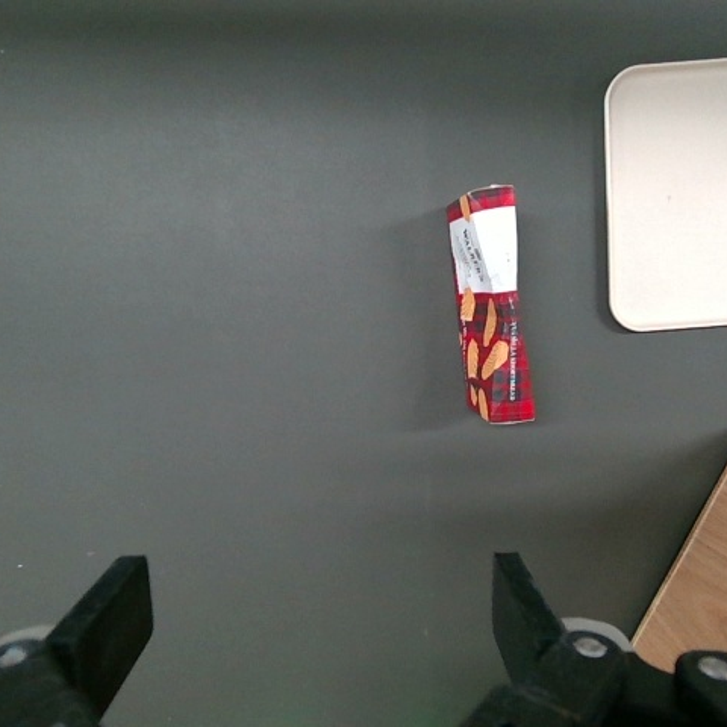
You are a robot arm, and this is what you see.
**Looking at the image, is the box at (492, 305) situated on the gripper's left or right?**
right

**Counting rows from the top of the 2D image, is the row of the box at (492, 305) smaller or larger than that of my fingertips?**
smaller

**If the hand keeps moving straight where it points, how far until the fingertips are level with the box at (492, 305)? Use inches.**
approx. 15.0 in

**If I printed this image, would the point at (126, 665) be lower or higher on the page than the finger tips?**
lower

